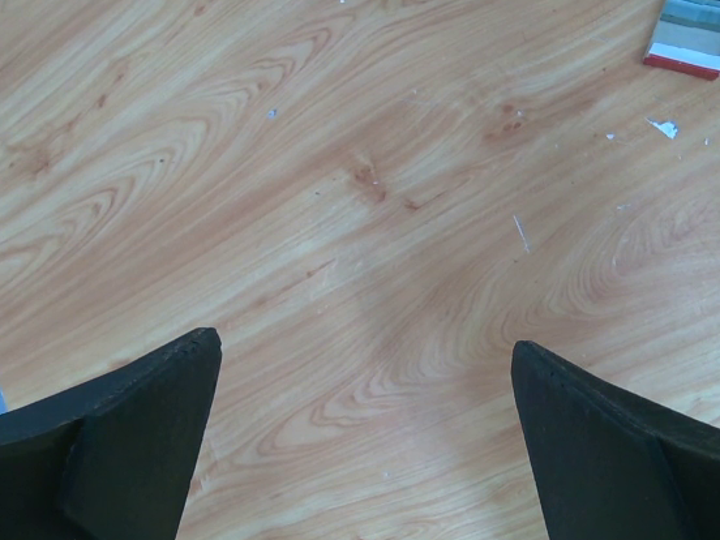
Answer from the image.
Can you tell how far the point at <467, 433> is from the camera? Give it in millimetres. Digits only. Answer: 292
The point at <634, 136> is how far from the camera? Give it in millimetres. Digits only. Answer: 277
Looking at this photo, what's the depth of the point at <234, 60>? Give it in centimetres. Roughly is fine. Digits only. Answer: 34
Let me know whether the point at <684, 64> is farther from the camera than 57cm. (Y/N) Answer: N
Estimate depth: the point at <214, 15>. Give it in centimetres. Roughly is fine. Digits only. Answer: 35
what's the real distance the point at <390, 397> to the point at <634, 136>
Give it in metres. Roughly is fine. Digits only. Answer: 0.20
